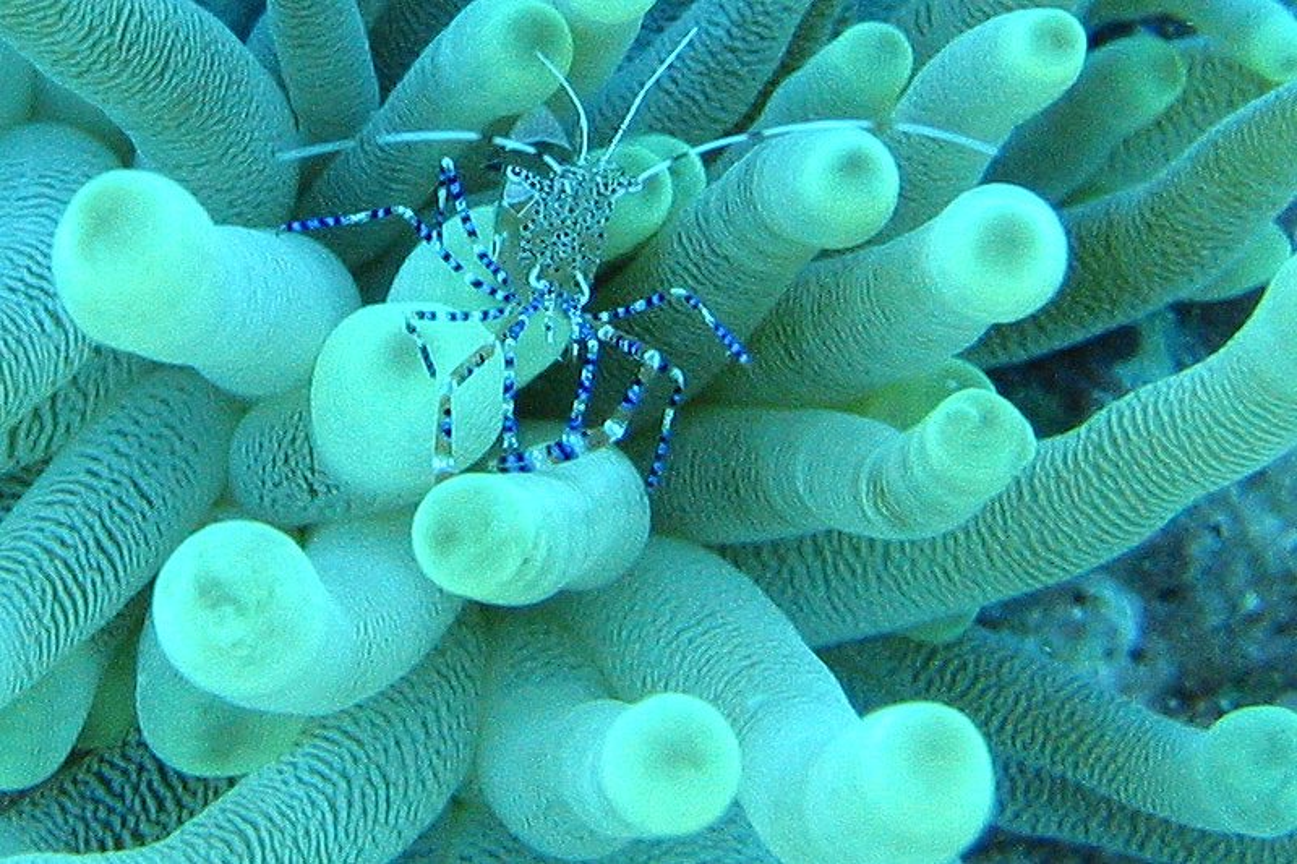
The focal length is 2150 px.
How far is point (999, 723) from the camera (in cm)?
12.6
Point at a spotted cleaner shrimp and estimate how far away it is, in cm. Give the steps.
Position in the image: (556, 274)
Edge pixels: (425, 367), (936, 128)
Span in pixels = sqrt((936 - 425)**2 + (367 - 128)**2) = 564 px
True span ~ 3.4 cm
Distance = focal length * true span / span in pixels = 2150 * 3.4 / 564 = 13.0 cm
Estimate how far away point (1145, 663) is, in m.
0.14
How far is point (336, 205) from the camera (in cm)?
12.2
